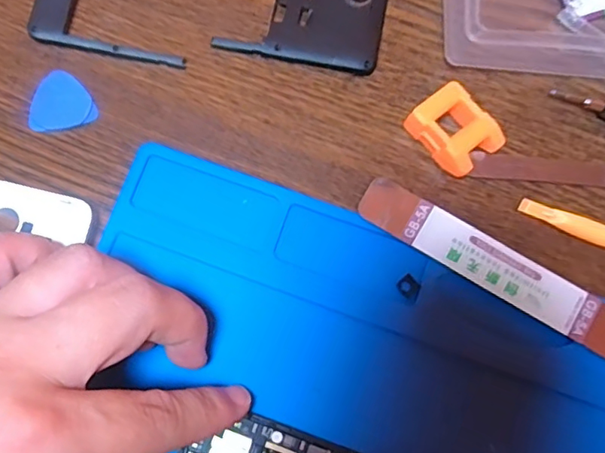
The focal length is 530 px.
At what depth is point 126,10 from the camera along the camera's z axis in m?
0.239

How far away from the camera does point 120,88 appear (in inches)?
9.01

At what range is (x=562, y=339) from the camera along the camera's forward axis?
0.233m

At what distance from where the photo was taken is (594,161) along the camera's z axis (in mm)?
262

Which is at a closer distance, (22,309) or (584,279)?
(22,309)

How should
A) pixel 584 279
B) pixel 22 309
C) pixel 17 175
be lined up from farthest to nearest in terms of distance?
pixel 584 279 > pixel 17 175 > pixel 22 309

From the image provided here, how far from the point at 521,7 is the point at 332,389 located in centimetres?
19.5

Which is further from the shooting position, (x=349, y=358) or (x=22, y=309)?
(x=349, y=358)

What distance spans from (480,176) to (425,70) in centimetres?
5.4

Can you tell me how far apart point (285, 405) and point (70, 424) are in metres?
0.094

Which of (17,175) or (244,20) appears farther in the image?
(244,20)

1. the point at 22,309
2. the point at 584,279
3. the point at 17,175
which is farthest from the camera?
the point at 584,279

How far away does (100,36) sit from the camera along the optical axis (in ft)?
0.767

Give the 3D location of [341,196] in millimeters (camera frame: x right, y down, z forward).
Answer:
(14, -12, 235)

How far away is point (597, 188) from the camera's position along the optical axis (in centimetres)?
25.9

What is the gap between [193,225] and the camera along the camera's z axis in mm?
218

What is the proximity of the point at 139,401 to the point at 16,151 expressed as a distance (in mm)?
129

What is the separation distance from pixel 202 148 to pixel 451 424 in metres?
0.150

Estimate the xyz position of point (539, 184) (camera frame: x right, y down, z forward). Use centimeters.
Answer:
(9.6, -1.7, 25.4)

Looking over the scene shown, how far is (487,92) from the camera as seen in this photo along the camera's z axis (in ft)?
0.861

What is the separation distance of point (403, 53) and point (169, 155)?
4.59 inches

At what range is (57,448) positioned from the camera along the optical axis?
0.418 ft

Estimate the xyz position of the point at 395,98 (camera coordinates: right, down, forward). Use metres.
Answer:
(0.038, -0.056, 0.253)
